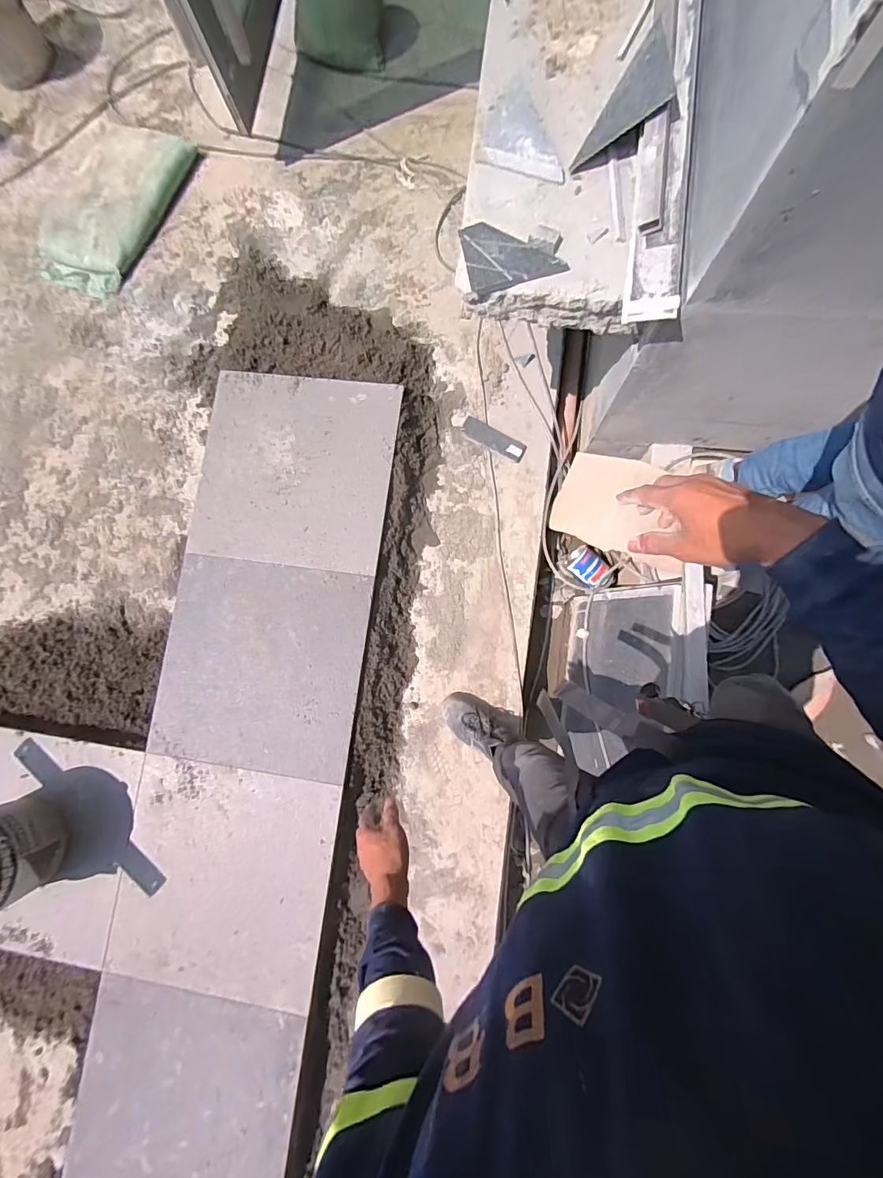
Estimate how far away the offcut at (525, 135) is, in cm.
96.4
